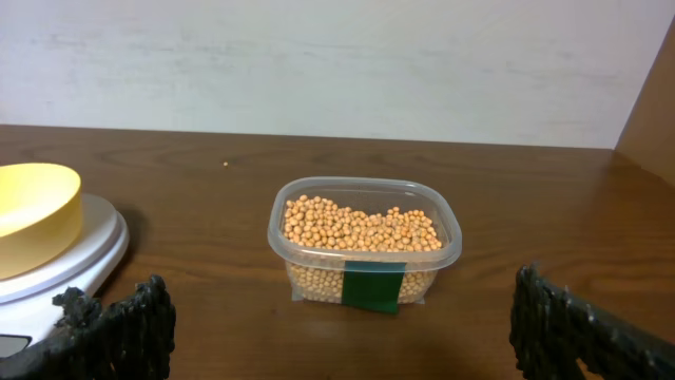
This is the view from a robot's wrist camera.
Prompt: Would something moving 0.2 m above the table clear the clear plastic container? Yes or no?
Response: yes

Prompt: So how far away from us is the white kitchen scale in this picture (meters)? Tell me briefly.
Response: 0.248 m.

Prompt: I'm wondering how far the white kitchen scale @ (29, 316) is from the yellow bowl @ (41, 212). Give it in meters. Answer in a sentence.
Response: I get 0.111 m.

